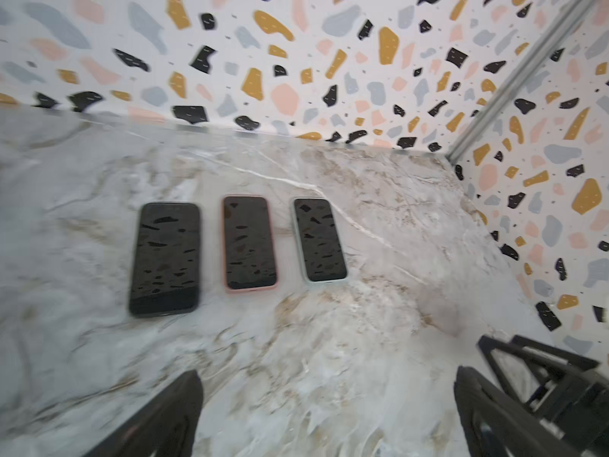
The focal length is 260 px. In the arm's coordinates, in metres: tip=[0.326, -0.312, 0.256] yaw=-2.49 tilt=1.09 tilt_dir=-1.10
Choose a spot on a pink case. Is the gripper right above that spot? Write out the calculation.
Pink case: pixel (231, 291)
Where the gripper would land: (255, 415)
Error right in the picture ~ -0.050 m
Error up in the picture ~ 0.131 m
Picture right, in the arm's axes = (cos(yaw), sin(yaw)) = (cos(-2.49), sin(-2.49)) = (-0.795, -0.606)
Picture up, in the arm's axes = (-sin(yaw), cos(yaw)) = (0.606, -0.795)
Move = error right * picture right + error up * picture up = -0.050 * (-0.795, -0.606) + 0.131 * (0.606, -0.795) = (0.119, -0.074) m
New position = tip + move = (0.326, -0.312) + (0.119, -0.074) = (0.445, -0.386) m
Distance to move = sqrt(0.119**2 + (-0.074)**2) = 0.140 m
Lined up (within 0.02 m)? 0.140 >= 0.02, so no
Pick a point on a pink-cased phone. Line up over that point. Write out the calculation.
Pink-cased phone: pixel (264, 286)
Where the gripper would land: (255, 415)
Error right in the picture ~ -0.009 m, after correcting for the viewing angle (in raw pixels, the point is right of the landing spot)
Error up in the picture ~ 0.139 m
Picture right, in the arm's axes = (cos(yaw), sin(yaw)) = (cos(-2.49), sin(-2.49)) = (-0.795, -0.606)
Picture up, in the arm's axes = (-sin(yaw), cos(yaw)) = (0.606, -0.795)
Move = error right * picture right + error up * picture up = -0.009 * (-0.795, -0.606) + 0.139 * (0.606, -0.795) = (0.091, -0.105) m
New position = tip + move = (0.326, -0.312) + (0.091, -0.105) = (0.417, -0.417) m
Distance to move = sqrt(0.091**2 + (-0.105)**2) = 0.139 m
Lined up before moving (within 0.02 m)? 0.139 >= 0.02, so no
